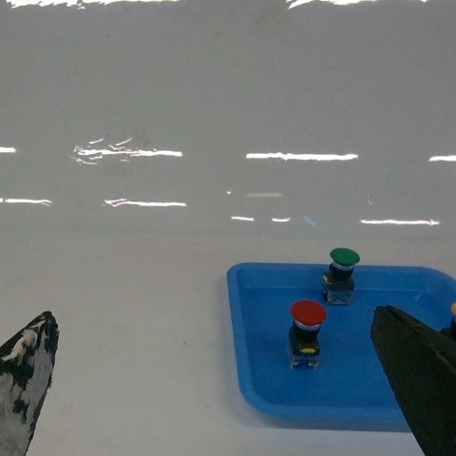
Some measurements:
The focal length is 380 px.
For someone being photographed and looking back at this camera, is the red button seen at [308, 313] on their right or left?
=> left
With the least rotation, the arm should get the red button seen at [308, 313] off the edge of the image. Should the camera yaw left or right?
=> left
